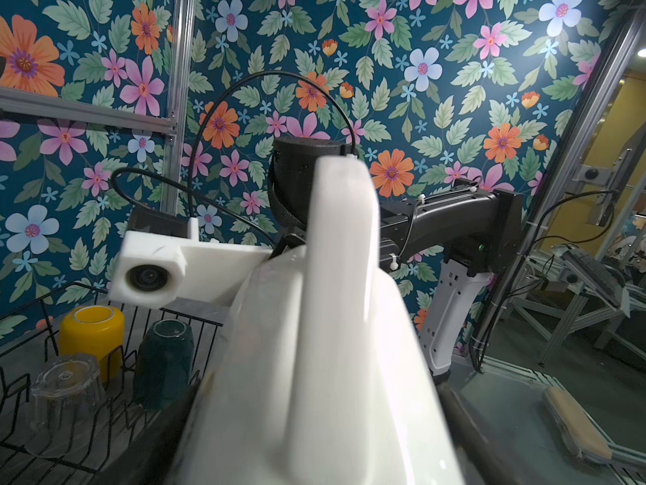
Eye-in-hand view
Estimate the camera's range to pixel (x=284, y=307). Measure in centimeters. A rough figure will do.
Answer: roughly 8 centimeters
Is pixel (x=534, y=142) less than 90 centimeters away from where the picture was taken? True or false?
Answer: true
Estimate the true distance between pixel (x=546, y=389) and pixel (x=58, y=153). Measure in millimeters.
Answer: roughly 1252 millimeters
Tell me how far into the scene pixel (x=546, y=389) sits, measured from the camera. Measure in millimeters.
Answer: roughly 734 millimeters
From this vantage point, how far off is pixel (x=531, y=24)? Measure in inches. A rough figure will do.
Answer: roughly 25 inches
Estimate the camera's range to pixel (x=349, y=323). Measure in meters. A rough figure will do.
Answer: roughly 0.06 meters
